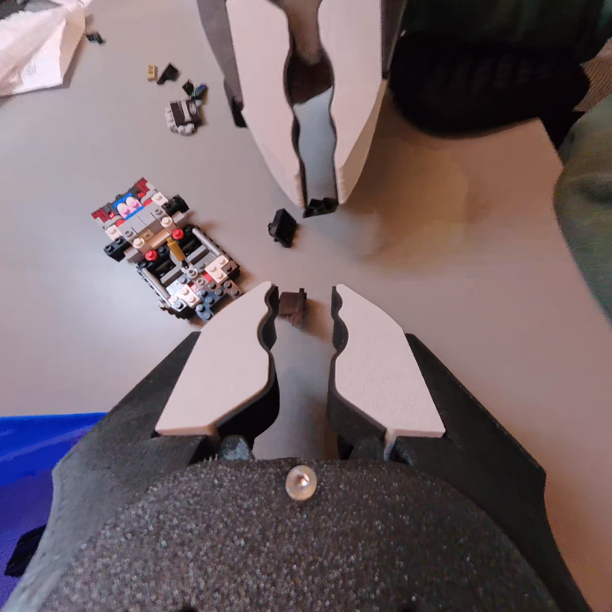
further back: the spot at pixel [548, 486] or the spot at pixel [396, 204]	the spot at pixel [396, 204]
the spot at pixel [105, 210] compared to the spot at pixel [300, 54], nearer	the spot at pixel [300, 54]
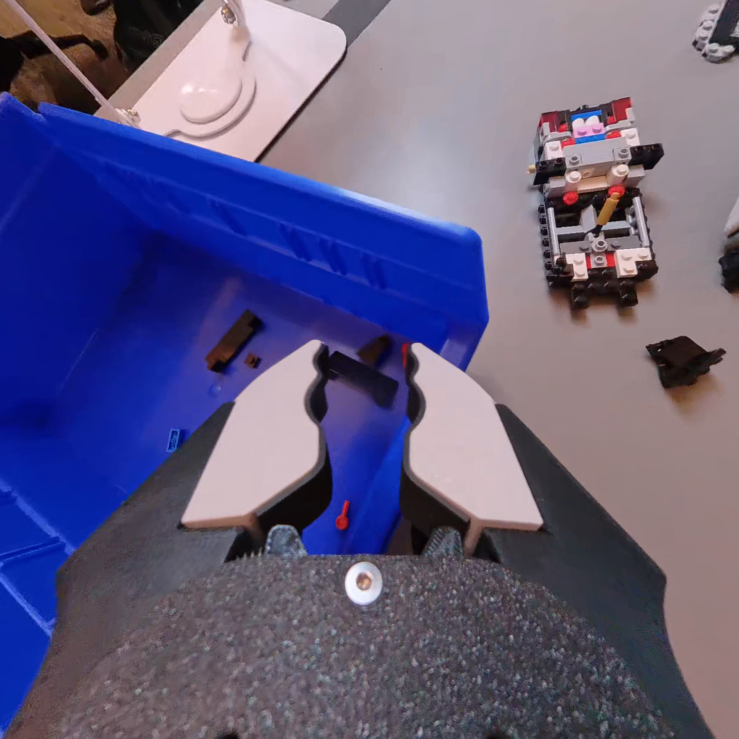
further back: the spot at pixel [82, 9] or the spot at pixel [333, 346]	the spot at pixel [82, 9]
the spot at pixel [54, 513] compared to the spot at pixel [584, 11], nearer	the spot at pixel [54, 513]
